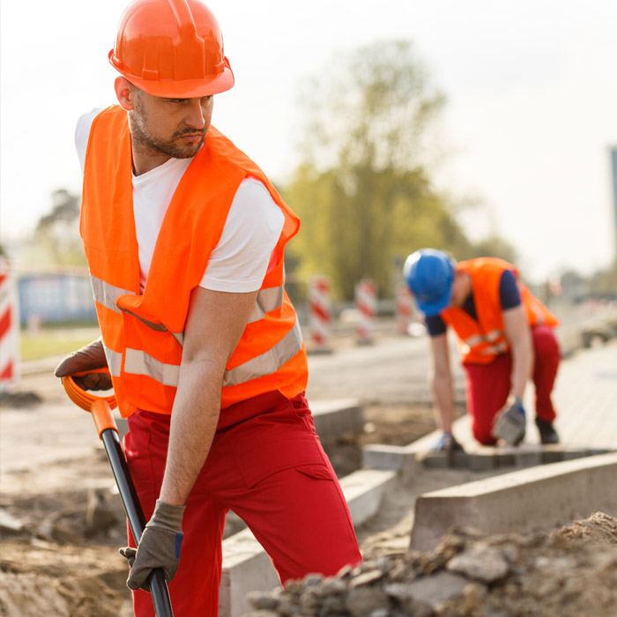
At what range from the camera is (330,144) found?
34719mm

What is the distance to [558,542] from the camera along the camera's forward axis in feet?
5.69

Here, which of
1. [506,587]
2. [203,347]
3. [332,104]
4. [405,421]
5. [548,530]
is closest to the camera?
[506,587]

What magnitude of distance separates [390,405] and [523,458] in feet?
12.5

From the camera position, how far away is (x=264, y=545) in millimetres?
2500

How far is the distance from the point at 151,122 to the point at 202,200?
278 mm

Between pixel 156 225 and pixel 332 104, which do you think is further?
pixel 332 104

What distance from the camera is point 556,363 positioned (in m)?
6.43

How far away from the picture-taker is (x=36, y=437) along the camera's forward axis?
770cm

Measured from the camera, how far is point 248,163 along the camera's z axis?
2475 millimetres

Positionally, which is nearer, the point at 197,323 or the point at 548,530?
the point at 197,323

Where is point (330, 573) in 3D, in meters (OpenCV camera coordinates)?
(0.06, 0.73, 2.35)

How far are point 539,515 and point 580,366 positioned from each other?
9.67m

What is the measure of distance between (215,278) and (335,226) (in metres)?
34.0

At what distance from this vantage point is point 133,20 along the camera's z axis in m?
2.43

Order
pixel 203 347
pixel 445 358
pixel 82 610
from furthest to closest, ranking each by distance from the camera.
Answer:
pixel 445 358, pixel 82 610, pixel 203 347

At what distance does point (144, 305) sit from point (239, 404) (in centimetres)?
43

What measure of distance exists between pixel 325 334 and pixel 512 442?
11802 millimetres

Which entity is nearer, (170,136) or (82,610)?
(170,136)

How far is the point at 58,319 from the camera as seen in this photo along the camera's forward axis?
51594mm

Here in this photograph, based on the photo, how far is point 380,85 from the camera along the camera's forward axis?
113 ft

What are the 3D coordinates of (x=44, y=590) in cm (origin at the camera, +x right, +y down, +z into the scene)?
(-111, 119, 358)

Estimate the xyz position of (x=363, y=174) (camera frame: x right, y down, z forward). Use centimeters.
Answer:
(228, -555, 3512)
